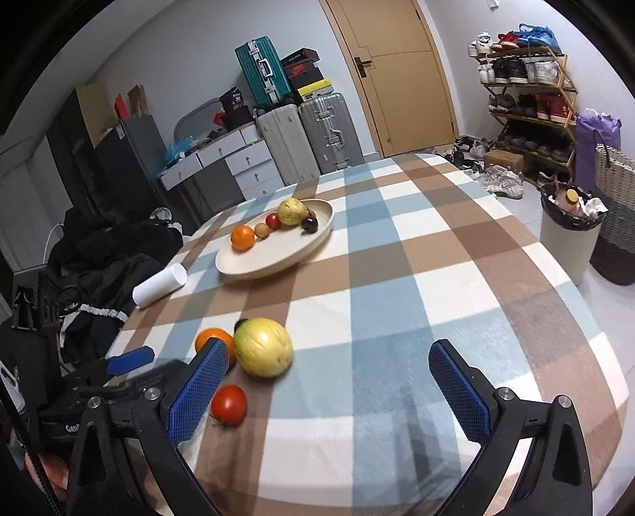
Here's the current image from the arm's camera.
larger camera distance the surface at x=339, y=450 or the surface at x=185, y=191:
The surface at x=185, y=191
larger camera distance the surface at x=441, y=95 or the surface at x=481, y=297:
The surface at x=441, y=95
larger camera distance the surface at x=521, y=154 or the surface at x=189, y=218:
The surface at x=189, y=218
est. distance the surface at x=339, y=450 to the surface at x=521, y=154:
1.800 metres
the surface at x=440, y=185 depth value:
0.379 metres
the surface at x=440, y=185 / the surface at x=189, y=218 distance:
2.397 metres
